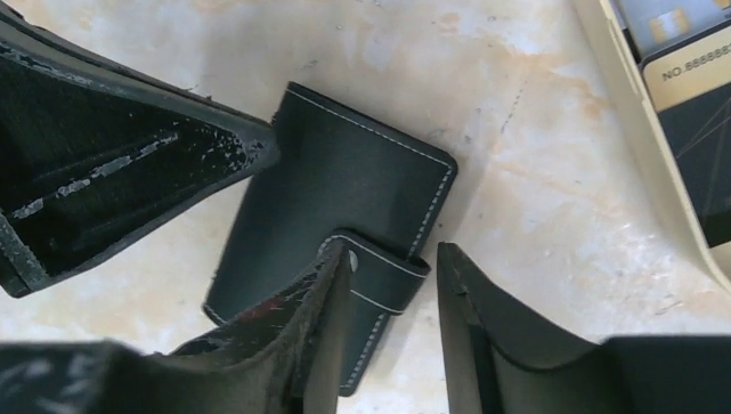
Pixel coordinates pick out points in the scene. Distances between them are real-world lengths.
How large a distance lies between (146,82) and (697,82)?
17.1 centimetres

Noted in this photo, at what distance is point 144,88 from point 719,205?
0.19m

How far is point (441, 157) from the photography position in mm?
180

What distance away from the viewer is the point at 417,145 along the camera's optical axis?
0.594 ft

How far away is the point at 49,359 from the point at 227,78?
200 mm

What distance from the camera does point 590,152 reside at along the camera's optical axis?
0.582 ft

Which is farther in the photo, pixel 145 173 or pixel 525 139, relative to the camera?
pixel 525 139

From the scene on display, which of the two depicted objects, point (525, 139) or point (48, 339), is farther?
point (48, 339)

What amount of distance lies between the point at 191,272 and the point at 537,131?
16.6 cm

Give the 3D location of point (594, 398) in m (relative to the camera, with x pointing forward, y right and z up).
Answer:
(0.041, 0.020, -0.016)

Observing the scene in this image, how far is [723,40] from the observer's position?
0.14m

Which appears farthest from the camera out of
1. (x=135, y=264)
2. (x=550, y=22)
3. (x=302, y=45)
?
(x=135, y=264)

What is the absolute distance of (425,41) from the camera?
19.2 cm

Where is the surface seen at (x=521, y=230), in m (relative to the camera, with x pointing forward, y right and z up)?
(0.189, 0.061, -0.009)

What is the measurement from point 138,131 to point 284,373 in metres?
0.11

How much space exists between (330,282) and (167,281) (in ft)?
0.49

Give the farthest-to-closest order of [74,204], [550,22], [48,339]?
[48,339]
[550,22]
[74,204]

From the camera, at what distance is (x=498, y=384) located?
66mm

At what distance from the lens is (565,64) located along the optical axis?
177mm

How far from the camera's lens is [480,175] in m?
0.19

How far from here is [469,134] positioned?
0.19 meters

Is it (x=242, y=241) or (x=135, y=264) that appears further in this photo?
(x=135, y=264)

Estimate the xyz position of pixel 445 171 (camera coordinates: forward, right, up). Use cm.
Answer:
(17.9, 3.0, 1.3)
